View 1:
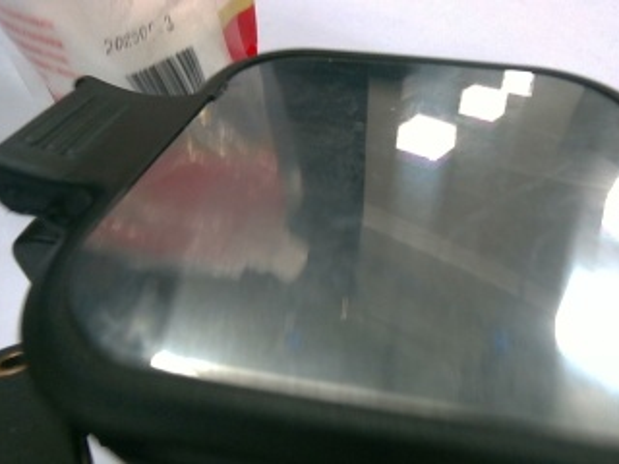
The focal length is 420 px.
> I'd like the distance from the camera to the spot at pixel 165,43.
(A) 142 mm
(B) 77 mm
(A) 142 mm
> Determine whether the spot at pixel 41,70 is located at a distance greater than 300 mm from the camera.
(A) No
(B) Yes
(A) No
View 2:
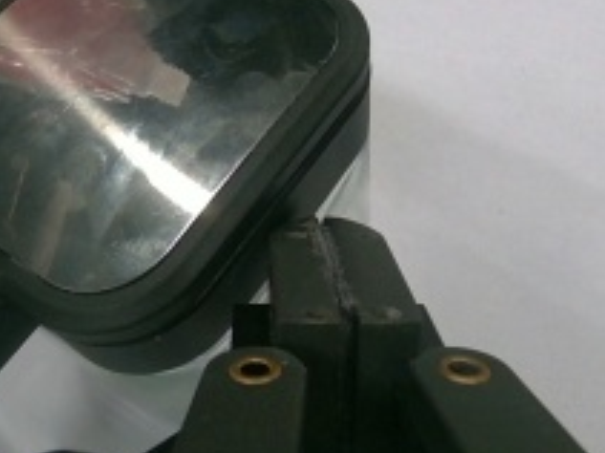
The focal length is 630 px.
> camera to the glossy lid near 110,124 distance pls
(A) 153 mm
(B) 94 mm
(B) 94 mm
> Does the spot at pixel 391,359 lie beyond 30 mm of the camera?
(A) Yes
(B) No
(A) Yes
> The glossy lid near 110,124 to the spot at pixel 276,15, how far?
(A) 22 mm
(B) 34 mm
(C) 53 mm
(B) 34 mm
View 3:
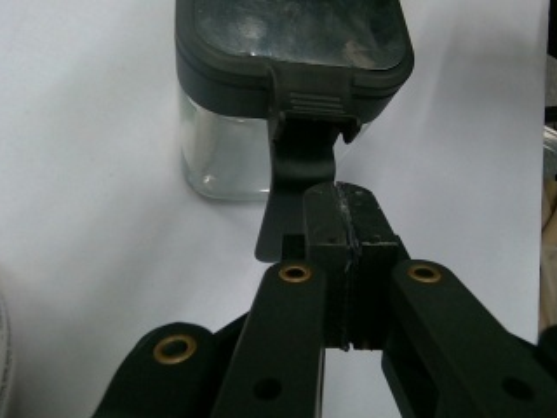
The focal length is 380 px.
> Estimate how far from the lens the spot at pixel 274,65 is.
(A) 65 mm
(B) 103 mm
(B) 103 mm
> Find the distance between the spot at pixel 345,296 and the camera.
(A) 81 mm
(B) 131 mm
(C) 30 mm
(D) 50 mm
(A) 81 mm
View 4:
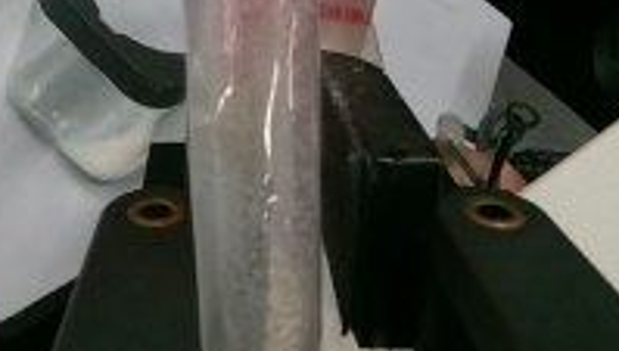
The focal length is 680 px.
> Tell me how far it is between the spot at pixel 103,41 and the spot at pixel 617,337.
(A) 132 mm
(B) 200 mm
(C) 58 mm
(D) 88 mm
(B) 200 mm
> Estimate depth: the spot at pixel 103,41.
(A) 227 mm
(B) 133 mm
(A) 227 mm
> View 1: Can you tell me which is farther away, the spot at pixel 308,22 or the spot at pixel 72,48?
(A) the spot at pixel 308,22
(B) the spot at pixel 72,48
(A) the spot at pixel 308,22
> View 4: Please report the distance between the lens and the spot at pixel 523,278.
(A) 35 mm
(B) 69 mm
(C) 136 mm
(B) 69 mm
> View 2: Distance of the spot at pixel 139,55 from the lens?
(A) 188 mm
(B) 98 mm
(B) 98 mm
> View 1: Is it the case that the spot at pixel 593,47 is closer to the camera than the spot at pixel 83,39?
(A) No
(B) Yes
(A) No
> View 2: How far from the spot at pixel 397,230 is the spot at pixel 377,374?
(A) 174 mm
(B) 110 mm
(B) 110 mm
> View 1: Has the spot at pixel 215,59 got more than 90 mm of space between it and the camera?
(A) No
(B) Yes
(B) Yes
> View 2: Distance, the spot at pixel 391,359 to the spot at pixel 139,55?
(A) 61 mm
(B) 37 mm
(A) 61 mm
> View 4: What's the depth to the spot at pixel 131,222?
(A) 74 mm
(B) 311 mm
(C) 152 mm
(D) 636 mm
(A) 74 mm
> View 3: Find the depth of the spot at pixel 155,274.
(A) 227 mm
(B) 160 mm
(B) 160 mm
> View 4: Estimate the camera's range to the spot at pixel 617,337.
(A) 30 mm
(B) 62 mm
(B) 62 mm
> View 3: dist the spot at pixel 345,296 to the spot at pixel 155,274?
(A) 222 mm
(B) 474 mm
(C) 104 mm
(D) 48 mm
(C) 104 mm
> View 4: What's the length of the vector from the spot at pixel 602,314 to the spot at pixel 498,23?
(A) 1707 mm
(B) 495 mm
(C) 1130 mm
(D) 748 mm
(B) 495 mm
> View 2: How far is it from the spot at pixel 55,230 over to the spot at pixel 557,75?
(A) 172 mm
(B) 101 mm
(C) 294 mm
(A) 172 mm
